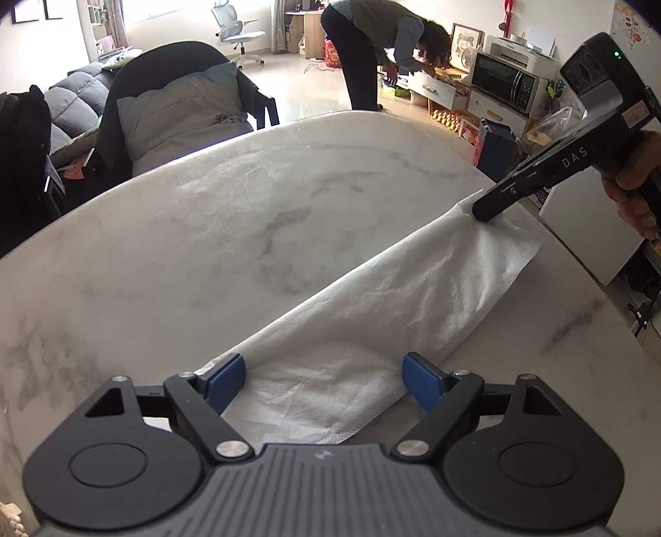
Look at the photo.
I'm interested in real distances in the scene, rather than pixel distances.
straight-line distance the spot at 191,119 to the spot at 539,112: 1.85 meters.
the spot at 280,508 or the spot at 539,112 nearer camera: The spot at 280,508.
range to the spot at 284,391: 0.15 meters.
